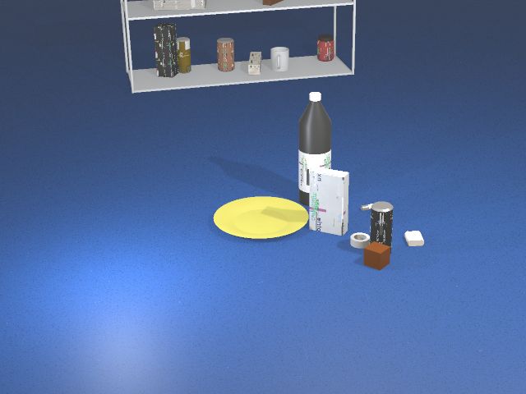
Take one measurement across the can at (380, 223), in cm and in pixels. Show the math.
Actual span ≈ 10.2 cm
Edges: (380, 243), (382, 201)
Span in the image = √((382 − 380)² + (243 − 201)²) = 42 px
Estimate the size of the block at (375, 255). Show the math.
Actual span ≈ 6.1 cm
Edges: (372, 268), (380, 243)
Span in the image = √((380 − 372)² + (268 − 243)²) = 26 px
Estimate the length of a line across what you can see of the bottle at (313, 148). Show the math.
Actual span ≈ 8.6 cm
Edges: (298, 148), (330, 148)
Span in the image = 330 − 298 = 32 px
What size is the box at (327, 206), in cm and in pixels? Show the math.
Actual span ≈ 17.1 cm
Edges: (327, 232), (329, 169)
Span in the image = √((329 − 327)² + (232 − 169)²) = 63 px
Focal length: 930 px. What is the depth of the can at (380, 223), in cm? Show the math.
Depth = focal length × actual span / span in the image = 930 × 10.2 / 42 = 225.9 cm
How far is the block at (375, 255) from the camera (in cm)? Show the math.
Depth = focal length × actual span / span in the image = 930 × 6.1 / 26 = 218.2 cm
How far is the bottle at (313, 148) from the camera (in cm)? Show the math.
Depth = focal length × actual span / span in the image = 930 × 8.6 / 32 = 249.9 cm
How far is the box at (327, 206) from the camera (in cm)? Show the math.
Depth = focal length × actual span / span in the image = 930 × 17.1 / 63 = 252.4 cm
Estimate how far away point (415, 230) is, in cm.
240.8
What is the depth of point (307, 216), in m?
2.453
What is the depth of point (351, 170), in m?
2.770
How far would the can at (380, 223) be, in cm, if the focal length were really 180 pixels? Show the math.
Depth = focal length × actual span / span in the image = 180 × 10.2 / 42 = 43.7 cm
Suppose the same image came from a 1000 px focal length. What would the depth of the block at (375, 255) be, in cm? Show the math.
Depth = focal length × actual span / span in the image = 1000 × 6.1 / 26 = 234.6 cm
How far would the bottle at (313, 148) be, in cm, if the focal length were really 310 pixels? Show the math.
Depth = focal length × actual span / span in the image = 310 × 8.6 / 32 = 83.3 cm
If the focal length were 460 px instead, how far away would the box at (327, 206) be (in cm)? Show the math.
Depth = focal length × actual span / span in the image = 460 × 17.1 / 63 = 124.9 cm
